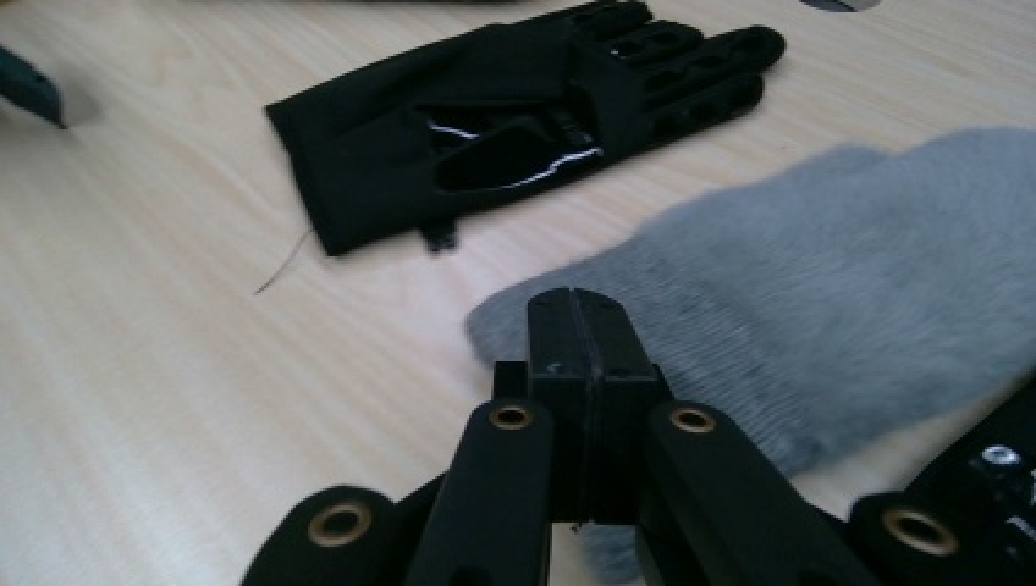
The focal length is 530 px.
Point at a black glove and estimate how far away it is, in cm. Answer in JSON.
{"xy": [514, 115], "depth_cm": 21.8}
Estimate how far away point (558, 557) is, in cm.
12.9
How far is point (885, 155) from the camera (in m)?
0.204
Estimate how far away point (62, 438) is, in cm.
16.4
